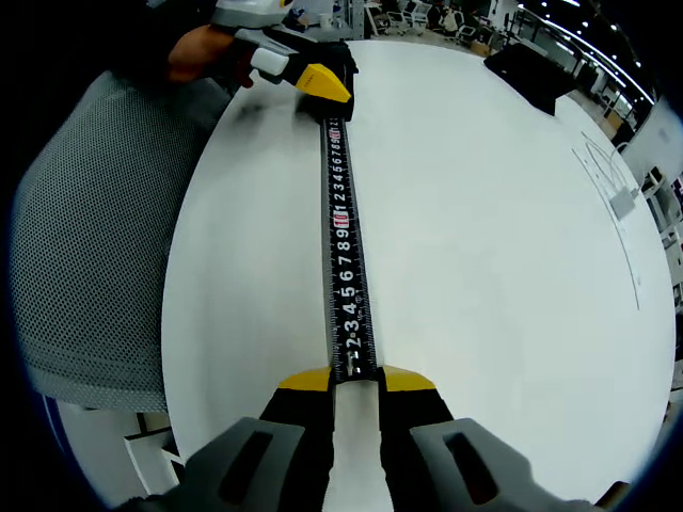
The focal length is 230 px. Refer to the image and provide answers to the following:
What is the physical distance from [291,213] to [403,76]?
30.3 centimetres

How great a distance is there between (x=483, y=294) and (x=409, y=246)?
0.065 meters

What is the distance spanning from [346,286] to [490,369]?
4.55 inches

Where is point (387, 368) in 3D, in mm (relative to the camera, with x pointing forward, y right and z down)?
(102, 18, 53)

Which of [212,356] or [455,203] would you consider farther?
[455,203]

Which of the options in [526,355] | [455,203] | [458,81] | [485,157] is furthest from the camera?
[458,81]

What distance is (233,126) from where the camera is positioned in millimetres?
225

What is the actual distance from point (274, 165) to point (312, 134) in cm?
5.3

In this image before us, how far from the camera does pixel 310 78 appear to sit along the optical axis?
146 millimetres

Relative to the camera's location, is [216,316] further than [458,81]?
No

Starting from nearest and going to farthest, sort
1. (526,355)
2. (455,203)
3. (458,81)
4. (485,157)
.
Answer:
(526,355) < (455,203) < (485,157) < (458,81)

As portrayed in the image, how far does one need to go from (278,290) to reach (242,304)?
0.093 feet

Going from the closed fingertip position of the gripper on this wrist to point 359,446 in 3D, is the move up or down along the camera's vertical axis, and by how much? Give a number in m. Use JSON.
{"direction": "down", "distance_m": 0.055}

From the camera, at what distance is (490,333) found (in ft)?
0.429

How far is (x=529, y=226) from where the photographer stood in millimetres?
160

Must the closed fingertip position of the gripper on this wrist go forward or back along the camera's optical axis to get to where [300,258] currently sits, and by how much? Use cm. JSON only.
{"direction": "forward", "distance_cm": 2.9}

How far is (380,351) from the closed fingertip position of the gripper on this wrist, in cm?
1.7

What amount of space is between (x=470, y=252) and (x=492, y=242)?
25 millimetres

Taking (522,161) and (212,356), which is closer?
(212,356)

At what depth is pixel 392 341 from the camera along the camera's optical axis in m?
0.133

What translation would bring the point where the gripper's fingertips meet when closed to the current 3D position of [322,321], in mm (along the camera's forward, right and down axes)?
(13, -22, -24)

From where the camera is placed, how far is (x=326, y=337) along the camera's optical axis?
135 millimetres

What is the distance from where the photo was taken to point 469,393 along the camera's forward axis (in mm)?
117

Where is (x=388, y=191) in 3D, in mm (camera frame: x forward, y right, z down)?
(173, 30, -56)

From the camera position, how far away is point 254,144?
0.205 metres

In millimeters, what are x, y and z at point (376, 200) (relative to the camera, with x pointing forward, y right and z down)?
(170, 20, -48)

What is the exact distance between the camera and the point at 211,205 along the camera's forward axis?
17.7cm
